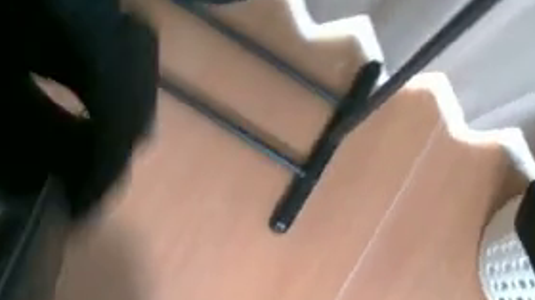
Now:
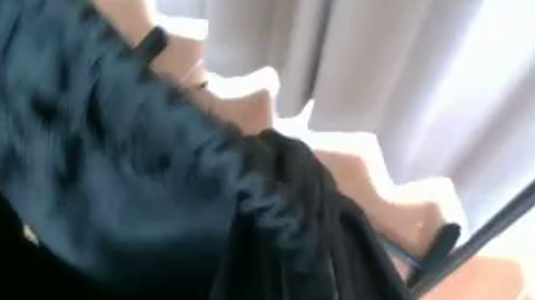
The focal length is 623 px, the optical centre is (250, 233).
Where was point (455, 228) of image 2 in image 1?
[375, 66]
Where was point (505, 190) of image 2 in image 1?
[426, 23]
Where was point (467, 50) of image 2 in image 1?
out of view
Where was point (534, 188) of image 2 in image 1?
[470, 8]
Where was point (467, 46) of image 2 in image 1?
out of view
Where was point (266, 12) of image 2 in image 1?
out of view
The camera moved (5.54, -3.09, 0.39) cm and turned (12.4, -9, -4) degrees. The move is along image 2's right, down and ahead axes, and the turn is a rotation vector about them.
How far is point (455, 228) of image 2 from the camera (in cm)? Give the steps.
Same point in image 1: (375, 66)
Lens distortion: small
Without the rotation = (375, 66) rotated by (-12.4, 9, 4) degrees = (482, 213)
Shift in x = 482 - 455 = 27 px
Pixels from centre = 482 - 250 = 232 px
Depth = (focal length * move right - pixels from centre * move ahead) / shift = (623 * 5.54 - 232 * 0.39) / 27 = (3451.42 - 90.48) / 27 = 3360.94 / 27 = 124.5 cm
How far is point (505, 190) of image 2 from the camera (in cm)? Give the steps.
Same point in image 1: (426, 23)
Lens distortion: small
Without the rotation = (426, 23) rotated by (-12.4, 9, 4) degrees = (537, 173)
Shift in x = 537 - 505 = 32 px
Pixels from centre = 537 - 250 = 287 px
Depth = (focal length * move right - pixels from centre * move ahead) / shift = (623 * 5.54 - 287 * 0.39) / 32 = (3451.42 - 111.93) / 32 = 3339.49 / 32 = 104.4 cm
